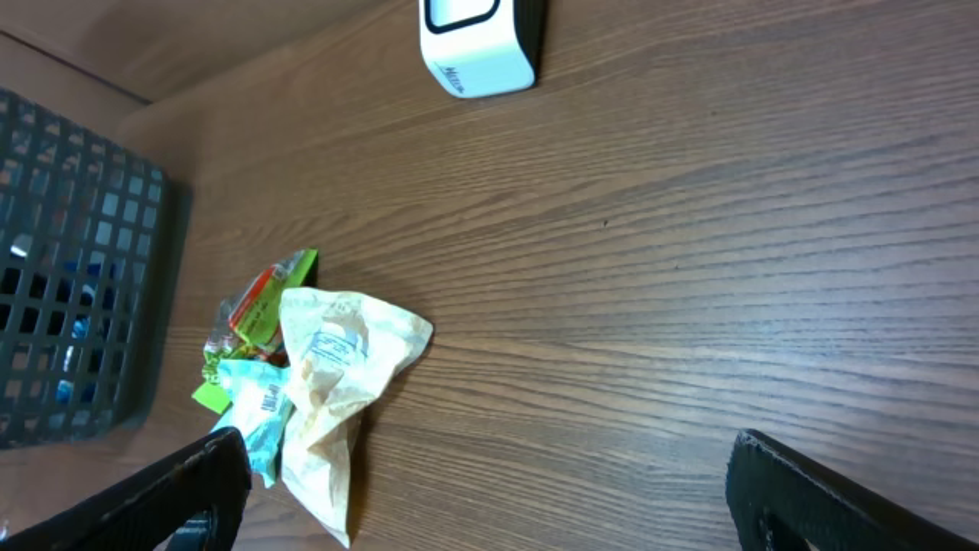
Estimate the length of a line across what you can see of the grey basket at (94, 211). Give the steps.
True span ≈ 35.2 cm
Opposite edges: (93, 135), (93, 436)
Span in pixels = 436 − 135 = 301 px
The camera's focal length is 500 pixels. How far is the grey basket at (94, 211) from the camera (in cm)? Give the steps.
Depth = focal length × true span ÷ span in pixels = 500 × 35.2 ÷ 301 = 58.5 cm
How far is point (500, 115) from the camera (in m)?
0.43
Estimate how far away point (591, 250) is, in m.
0.36
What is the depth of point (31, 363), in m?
0.51
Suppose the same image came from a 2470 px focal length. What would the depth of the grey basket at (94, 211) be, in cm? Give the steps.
Depth = focal length × true span ÷ span in pixels = 2470 × 35.2 ÷ 301 = 288.9 cm
